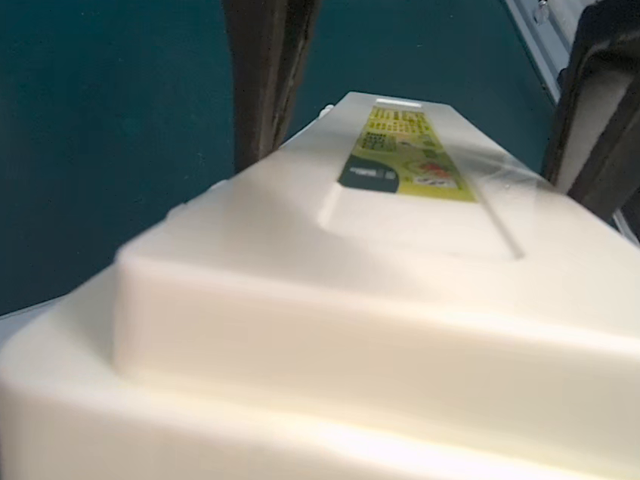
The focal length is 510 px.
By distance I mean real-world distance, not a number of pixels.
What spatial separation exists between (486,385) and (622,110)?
82mm

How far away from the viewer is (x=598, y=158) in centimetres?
10.8

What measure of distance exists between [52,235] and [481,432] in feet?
1.213

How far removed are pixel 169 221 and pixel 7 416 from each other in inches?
0.94

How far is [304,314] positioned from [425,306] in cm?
1.1

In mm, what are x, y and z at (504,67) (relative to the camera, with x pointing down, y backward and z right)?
(-159, -495, 182)

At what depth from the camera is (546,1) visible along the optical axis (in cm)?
54.9

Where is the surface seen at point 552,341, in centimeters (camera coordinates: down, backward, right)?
(0.8, -4.7, 2.1)

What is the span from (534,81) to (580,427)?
499mm

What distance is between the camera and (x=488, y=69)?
0.491 meters

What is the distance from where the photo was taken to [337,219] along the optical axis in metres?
0.067

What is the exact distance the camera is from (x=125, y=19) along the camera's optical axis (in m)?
0.512

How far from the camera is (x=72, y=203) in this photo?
37.3cm

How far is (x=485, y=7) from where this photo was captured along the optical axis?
55.4cm

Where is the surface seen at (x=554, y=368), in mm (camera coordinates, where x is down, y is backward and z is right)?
(11, -47, 21)

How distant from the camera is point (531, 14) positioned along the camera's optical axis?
53.9cm

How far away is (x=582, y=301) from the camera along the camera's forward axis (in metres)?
0.053

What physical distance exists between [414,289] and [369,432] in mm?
13
